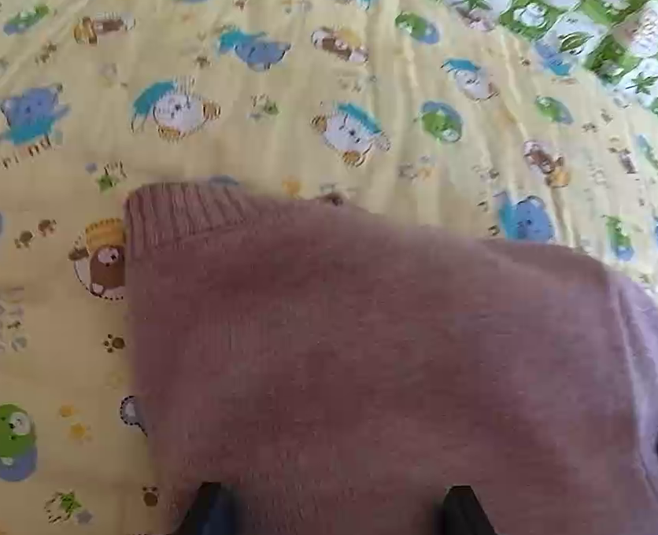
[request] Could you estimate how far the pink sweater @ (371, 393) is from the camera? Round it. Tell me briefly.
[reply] Somewhere near 0.13 m.
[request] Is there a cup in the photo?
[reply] No, there is no cup in view.
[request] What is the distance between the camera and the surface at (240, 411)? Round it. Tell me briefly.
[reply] Approximately 0.13 m.
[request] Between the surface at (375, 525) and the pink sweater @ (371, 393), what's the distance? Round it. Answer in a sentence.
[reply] They're about 0.04 m apart.
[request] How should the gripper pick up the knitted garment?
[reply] Pinch a fold of fabric gently.
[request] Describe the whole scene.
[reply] A dusty pink knitted garment with a ribbed edge lies on a yellow cloth printed with colorful cartoon animals and paw prints. A green and white patterned fabric shows in the top right corner. Two dark gripper tips are visible at the bottom of the view.
